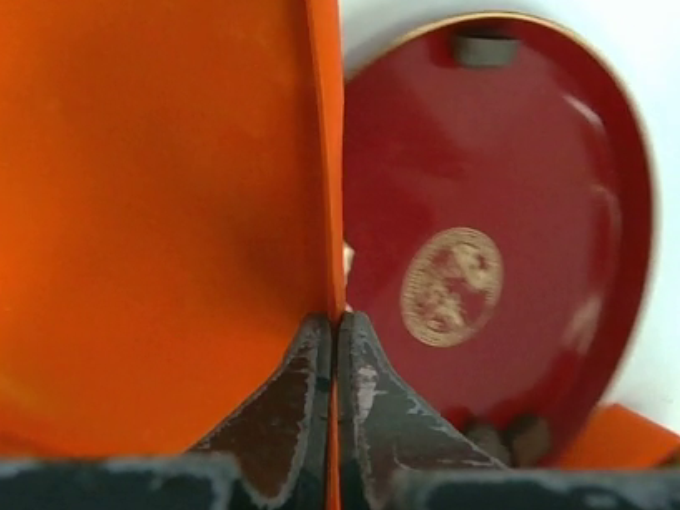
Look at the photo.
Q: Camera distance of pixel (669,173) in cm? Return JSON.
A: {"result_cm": 49.7}
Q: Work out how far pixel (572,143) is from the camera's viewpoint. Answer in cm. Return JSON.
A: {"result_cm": 43.1}
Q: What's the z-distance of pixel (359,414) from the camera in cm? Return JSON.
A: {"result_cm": 9.1}
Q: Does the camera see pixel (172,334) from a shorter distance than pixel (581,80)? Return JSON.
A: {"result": true}
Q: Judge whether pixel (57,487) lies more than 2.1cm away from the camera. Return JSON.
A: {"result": true}
